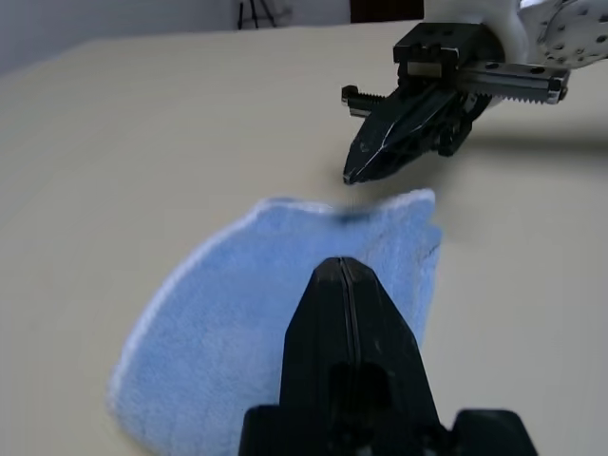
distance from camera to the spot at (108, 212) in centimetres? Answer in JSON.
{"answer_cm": 32.4}

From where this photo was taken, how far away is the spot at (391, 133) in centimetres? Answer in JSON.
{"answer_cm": 20.3}

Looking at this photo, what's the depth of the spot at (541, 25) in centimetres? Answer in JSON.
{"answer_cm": 25.2}

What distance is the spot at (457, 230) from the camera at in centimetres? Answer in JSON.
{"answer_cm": 25.5}

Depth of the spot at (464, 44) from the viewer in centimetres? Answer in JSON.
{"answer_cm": 21.1}

